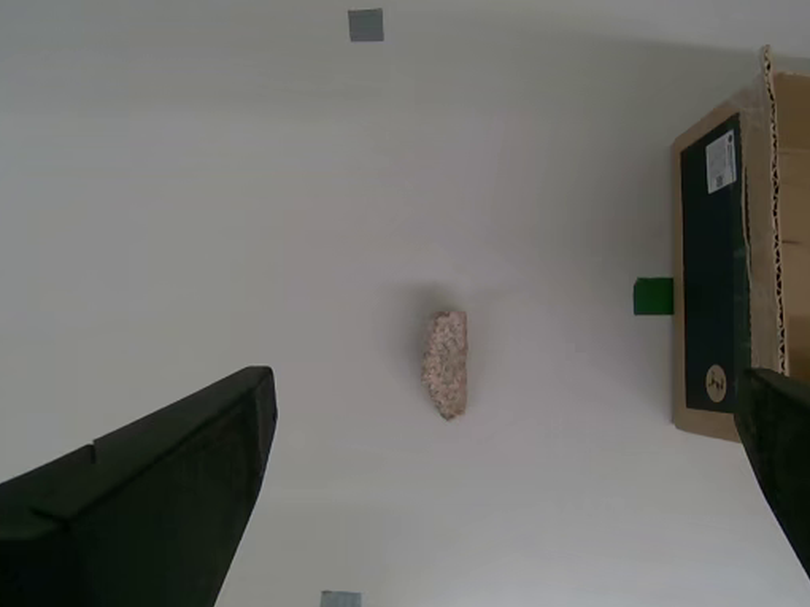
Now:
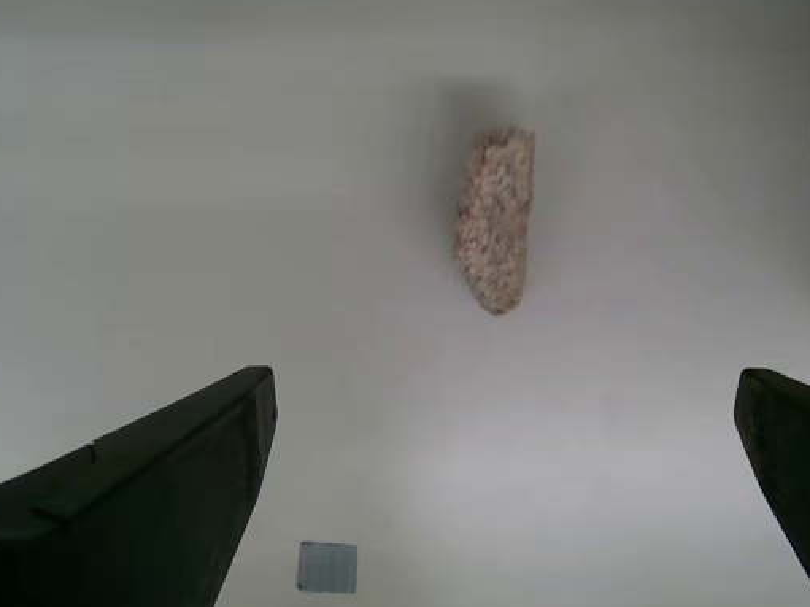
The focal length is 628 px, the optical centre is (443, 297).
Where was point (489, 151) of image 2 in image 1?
[439, 319]
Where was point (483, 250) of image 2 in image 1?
[438, 375]
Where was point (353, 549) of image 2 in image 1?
[359, 595]
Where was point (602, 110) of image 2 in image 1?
[507, 300]
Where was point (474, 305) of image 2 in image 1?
[435, 415]
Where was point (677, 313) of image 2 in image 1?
[565, 421]
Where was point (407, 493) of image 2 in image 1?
[395, 551]
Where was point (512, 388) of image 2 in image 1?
[463, 473]
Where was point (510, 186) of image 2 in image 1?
[452, 338]
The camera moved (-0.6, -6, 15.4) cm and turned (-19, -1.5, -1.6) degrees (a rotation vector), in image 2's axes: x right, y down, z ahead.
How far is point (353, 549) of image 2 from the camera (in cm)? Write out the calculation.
Match in image 1: (359, 595)
Lens distortion: small
Corrected for the turn = (359, 595) rotated by (19, 1.5, 1.6) degrees = (378, 365)
Parallax in y = 365 − 549 = -184 px
Pixels from centre = 365 − 297 = 68 px
Depth = (focal length × move down − pixels from centre × move ahead) ÷ parallax = (628 × (-6) − 68 × 15.4) ÷ (-184) = (-3768 − 1047.2) ÷ (-184) = -4815.2 ÷ (-184) = 26.2 cm
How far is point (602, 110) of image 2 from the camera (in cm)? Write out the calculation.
Match in image 1: (507, 300)
Lens distortion: small
Corrected for the turn = (507, 300) rotated by (19, 1.5, 1.6) degrees = (531, 86)
Parallax in x = 531 − 602 = -71 px
Pixels from centre = 531 − 443 = 88 px
Depth = (focal length × move right − pixels from centre × move ahead) ÷ parallax = (628 × (-0.6) − 88 × 15.4) ÷ (-71) = (-376.8 − 1355.2) ÷ (-71) = -1732 ÷ (-71) = 24.4 cm
